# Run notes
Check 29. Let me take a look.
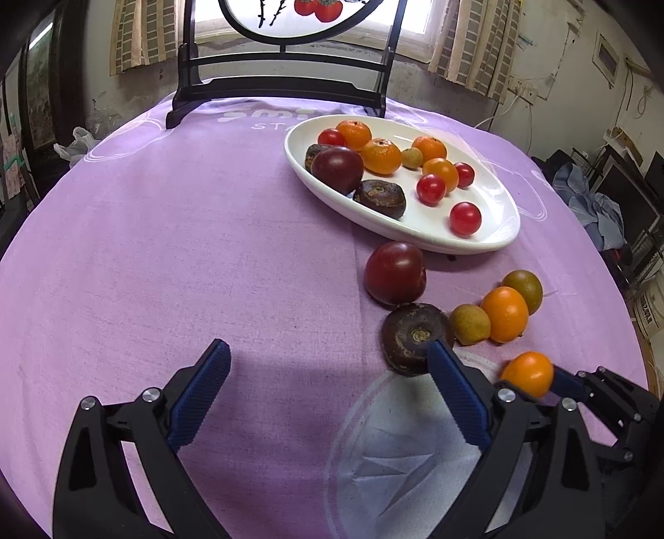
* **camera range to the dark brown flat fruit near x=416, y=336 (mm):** 129
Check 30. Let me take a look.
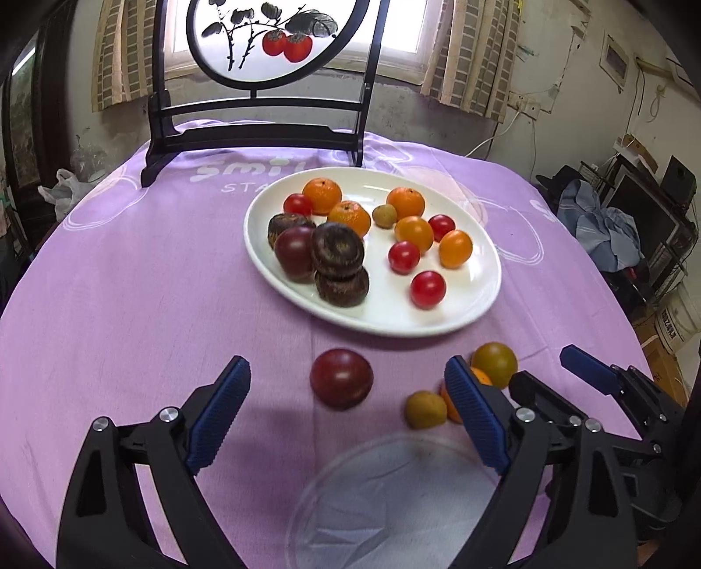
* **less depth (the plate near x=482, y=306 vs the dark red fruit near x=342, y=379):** dark red fruit
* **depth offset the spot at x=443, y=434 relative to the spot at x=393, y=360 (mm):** -35
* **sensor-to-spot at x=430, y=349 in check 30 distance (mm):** 205
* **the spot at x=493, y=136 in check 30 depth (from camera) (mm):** 897
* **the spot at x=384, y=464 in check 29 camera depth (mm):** 100
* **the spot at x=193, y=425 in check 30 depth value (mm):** 67
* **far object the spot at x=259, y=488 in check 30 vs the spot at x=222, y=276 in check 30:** spot at x=222, y=276 in check 30
